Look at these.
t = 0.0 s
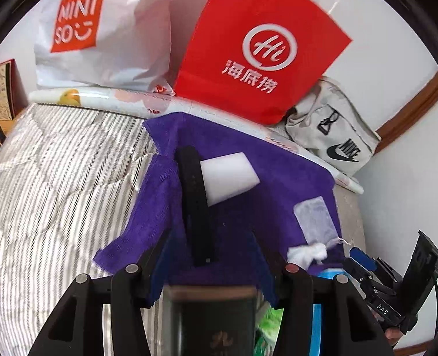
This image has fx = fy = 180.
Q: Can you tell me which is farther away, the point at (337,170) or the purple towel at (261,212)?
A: The point at (337,170)
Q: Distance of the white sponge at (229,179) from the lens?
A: 21.6cm
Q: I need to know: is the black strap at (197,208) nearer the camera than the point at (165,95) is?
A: Yes
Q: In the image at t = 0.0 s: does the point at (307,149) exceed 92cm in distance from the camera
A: No
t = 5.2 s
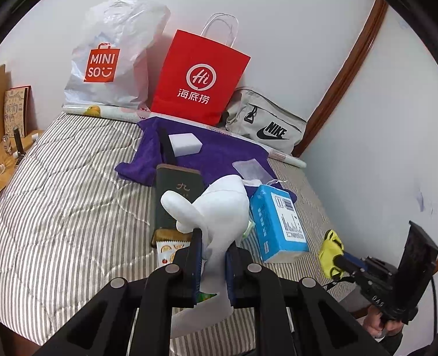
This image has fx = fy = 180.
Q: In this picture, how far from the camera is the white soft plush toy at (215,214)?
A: 11.0cm
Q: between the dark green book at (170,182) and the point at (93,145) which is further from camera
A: The point at (93,145)
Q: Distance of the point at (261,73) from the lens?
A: 59.1cm
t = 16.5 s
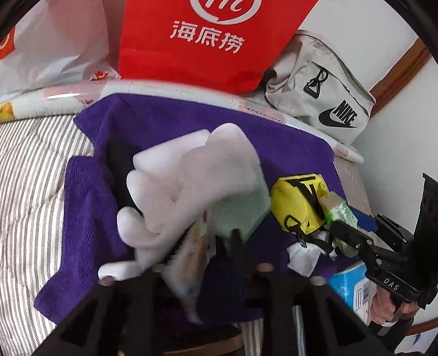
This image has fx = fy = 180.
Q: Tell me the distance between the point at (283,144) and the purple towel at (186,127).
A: 14.0cm
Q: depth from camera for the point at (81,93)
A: 13.4cm
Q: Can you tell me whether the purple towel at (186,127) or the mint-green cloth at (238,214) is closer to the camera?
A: The mint-green cloth
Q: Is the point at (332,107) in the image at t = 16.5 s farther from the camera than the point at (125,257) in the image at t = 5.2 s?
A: Yes
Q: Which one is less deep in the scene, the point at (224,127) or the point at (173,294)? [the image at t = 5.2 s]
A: The point at (173,294)
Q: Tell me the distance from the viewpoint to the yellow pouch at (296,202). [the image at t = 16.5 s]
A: 17.9cm
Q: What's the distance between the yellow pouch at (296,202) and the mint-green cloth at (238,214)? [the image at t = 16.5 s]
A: 8.3cm
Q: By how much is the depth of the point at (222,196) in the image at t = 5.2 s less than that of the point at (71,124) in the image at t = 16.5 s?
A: 2.9cm
